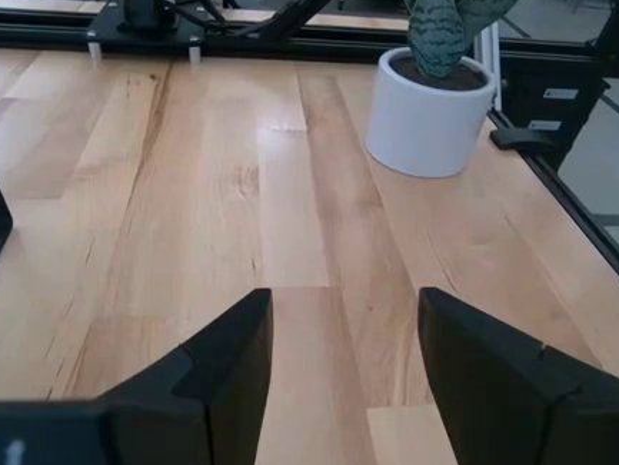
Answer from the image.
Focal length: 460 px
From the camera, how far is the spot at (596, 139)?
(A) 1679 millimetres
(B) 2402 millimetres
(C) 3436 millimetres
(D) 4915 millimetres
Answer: B
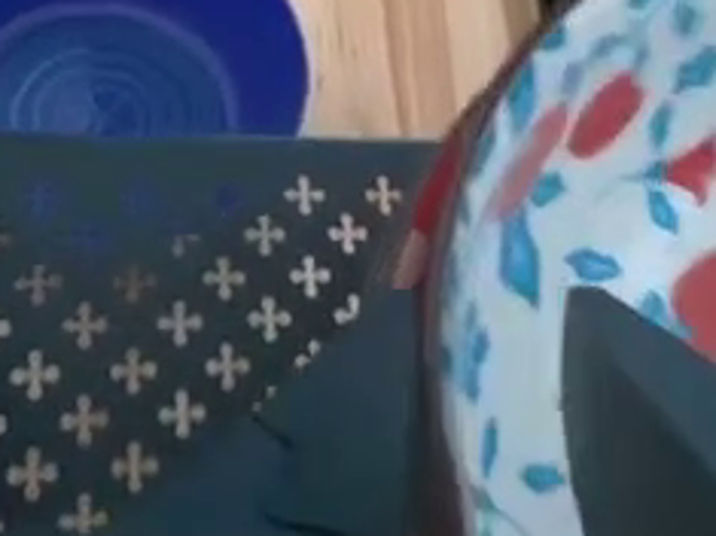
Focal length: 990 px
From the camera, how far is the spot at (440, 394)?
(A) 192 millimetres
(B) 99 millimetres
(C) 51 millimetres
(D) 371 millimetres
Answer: B
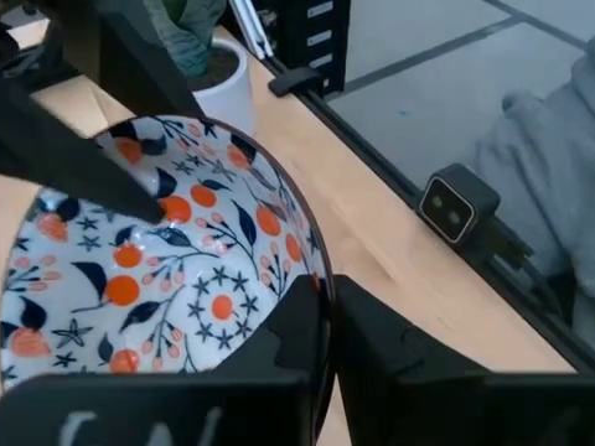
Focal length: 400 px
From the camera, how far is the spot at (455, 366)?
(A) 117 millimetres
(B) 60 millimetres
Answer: B
